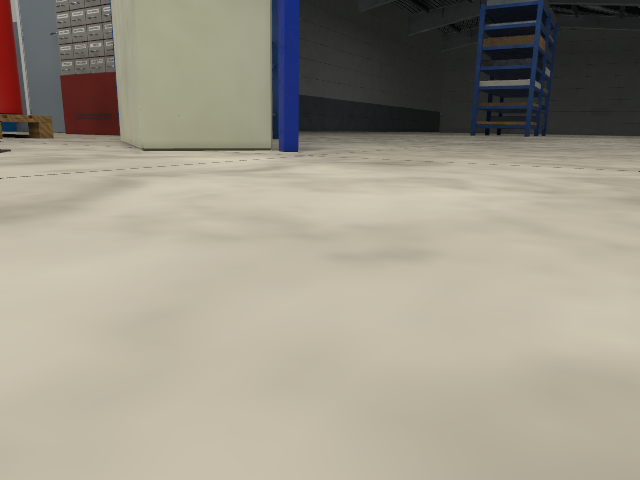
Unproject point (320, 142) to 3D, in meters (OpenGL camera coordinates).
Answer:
(0.003, 0.641, -3.254)

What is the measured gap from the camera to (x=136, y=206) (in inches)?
21.88

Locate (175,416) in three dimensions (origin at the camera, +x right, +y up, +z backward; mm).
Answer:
(-45, -55, -154)

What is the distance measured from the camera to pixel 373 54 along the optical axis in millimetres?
21299

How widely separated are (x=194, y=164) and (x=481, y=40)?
9.529 metres

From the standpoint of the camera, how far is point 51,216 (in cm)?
48.7

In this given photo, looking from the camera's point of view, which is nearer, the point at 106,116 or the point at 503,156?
the point at 503,156

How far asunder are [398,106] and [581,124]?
34.449 feet

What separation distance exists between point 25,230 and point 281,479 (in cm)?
38.6

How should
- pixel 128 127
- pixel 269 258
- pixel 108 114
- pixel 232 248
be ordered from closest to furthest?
pixel 269 258 < pixel 232 248 < pixel 128 127 < pixel 108 114

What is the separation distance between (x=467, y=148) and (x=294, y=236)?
2327 mm

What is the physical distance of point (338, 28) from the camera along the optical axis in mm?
18462

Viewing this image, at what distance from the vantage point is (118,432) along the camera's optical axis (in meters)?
0.146

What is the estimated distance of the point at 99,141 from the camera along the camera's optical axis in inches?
109.38

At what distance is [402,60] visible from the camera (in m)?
24.163

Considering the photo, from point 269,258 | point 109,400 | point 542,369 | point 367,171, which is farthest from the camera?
point 367,171

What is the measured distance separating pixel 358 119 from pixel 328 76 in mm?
3031

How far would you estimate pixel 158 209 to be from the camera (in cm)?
53.8

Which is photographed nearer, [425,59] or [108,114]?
[108,114]

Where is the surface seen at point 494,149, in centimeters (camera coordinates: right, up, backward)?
(87.2, 45.2, -247.1)

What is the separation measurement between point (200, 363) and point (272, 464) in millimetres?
66

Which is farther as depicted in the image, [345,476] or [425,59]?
[425,59]

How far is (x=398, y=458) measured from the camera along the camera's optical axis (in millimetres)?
136
